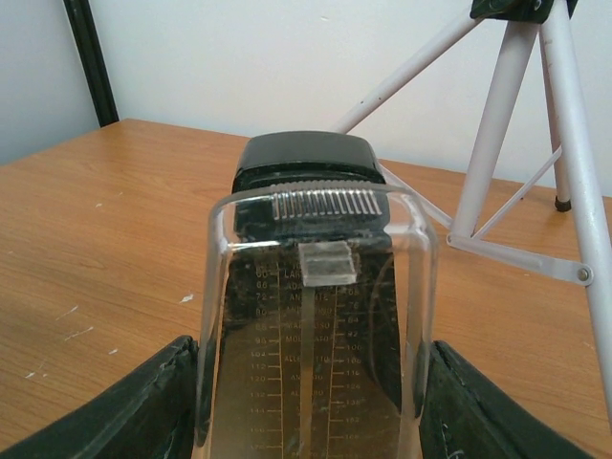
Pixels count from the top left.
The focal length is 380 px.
- Check whether pixel <436, 86> lies at a greater depth than pixel <530, 276>. Return a boolean.
= true
- Camera distance of pixel <137, 295>, in cm? Just the number.
= 33
- In this picture, how far from the camera is pixel <281, 376>, in cm? Just the number.
= 7
- Length of the straight line joining pixel <436, 86> and pixel <530, 276>, in cm? Just the number.
= 30
- Where along the depth axis is pixel <338, 105>, counting from the camera, in cm? Just the number.
= 59
- Looking at this photo, what's the depth of pixel <191, 124>, in cm? Just the number.
= 71
- How far off is pixel <191, 124> from pixel <281, 376>, in cm? Just the number.
= 71
- Measure pixel <137, 295> to pixel <356, 295>, straight line. Give it in cm. Just the number.
= 31
